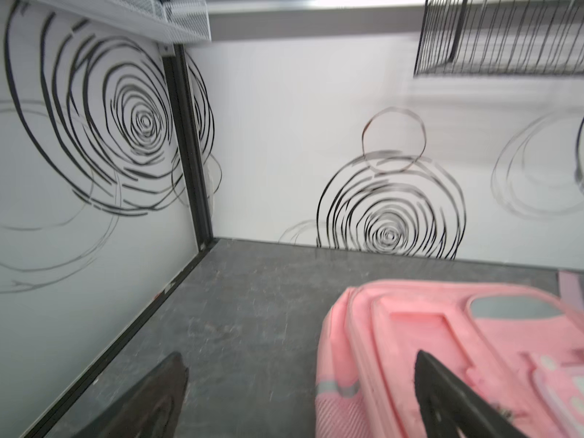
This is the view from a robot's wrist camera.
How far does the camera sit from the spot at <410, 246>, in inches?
21.3in
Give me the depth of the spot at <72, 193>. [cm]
32.2cm
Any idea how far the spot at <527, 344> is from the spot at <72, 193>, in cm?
55.4cm
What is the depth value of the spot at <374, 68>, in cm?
43.9cm
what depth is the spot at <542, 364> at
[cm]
22.1cm
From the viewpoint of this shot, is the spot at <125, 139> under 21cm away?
nope
